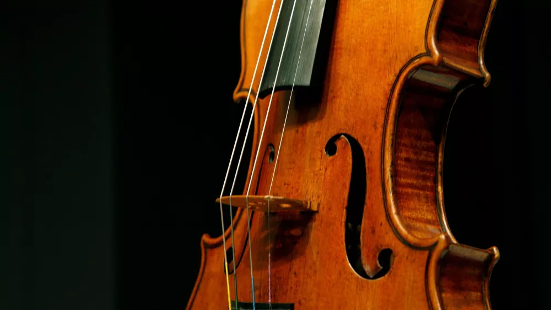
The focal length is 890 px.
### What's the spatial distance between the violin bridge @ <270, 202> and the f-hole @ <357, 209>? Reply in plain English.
distance from the violin bridge @ <270, 202> to the f-hole @ <357, 209> is roughly 4 cm

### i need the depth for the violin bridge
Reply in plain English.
The depth of the violin bridge is 42 cm.

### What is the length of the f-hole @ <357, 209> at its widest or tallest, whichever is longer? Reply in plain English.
The span of the f-hole @ <357, 209> along its longest direction is 7 cm.

